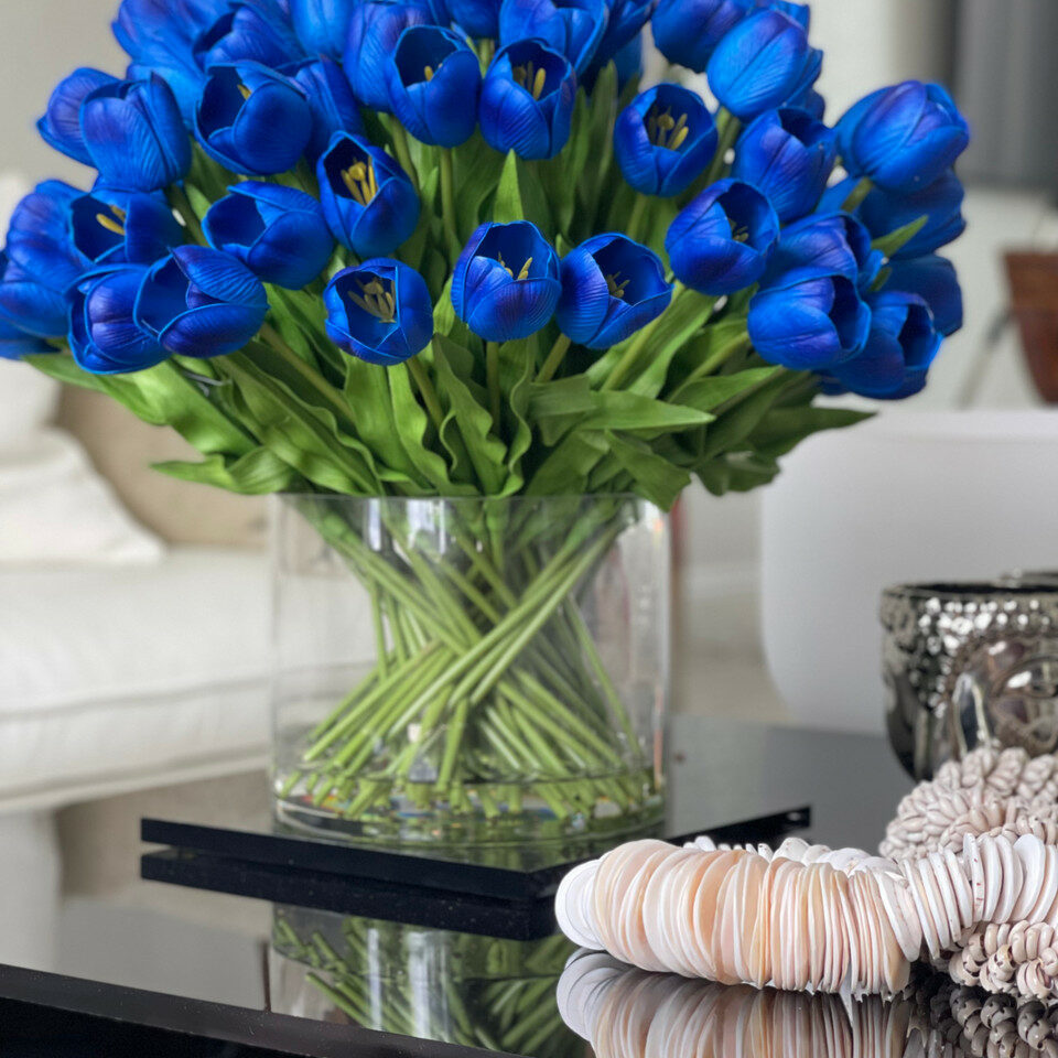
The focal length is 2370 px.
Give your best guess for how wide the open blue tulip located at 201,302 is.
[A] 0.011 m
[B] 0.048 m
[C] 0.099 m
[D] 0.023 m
[B] 0.048 m
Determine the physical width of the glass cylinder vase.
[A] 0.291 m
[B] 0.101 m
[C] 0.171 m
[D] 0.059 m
[C] 0.171 m
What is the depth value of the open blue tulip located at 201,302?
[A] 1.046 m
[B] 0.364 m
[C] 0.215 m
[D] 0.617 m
[A] 1.046 m
